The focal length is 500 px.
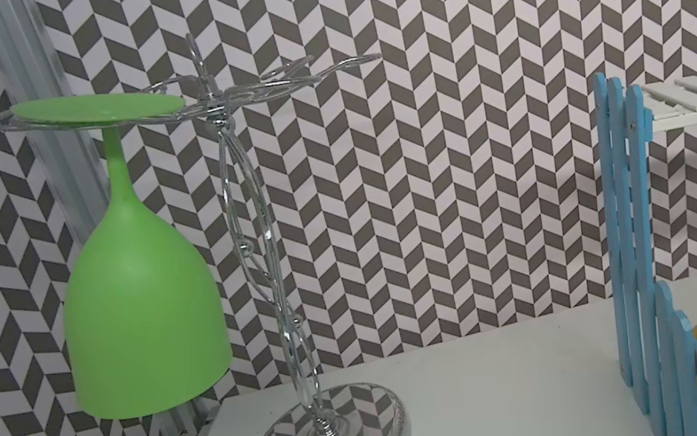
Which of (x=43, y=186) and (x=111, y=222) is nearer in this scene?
(x=111, y=222)

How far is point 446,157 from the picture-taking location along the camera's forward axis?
1.868 feet

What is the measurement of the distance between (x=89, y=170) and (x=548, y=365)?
50.4cm

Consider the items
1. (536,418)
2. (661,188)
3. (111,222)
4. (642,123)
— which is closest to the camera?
(642,123)

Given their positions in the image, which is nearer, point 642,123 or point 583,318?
point 642,123

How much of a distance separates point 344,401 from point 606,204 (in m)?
0.326

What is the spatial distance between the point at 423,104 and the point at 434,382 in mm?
286

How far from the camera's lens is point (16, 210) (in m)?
0.547

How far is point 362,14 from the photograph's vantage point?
0.532 metres

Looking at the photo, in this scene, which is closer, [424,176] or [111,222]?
[111,222]

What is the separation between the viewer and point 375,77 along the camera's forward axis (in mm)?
551

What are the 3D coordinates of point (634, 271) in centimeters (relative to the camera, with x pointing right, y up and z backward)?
(23.1, -4.3, -36.3)

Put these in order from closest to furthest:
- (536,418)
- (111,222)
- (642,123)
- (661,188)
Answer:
(642,123)
(111,222)
(536,418)
(661,188)

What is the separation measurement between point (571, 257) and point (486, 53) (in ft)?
0.861

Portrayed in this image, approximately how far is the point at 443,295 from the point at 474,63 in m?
0.268

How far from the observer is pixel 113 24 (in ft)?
1.854

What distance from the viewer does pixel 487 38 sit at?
0.522 metres

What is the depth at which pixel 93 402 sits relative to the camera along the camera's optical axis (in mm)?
373

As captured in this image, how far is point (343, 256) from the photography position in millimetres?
622

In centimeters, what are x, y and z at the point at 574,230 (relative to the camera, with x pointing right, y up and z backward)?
(28.3, -1.7, -58.1)

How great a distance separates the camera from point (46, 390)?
54.4cm

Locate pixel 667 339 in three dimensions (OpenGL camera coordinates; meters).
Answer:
(0.224, -0.083, -0.313)

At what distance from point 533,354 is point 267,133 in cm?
37.1
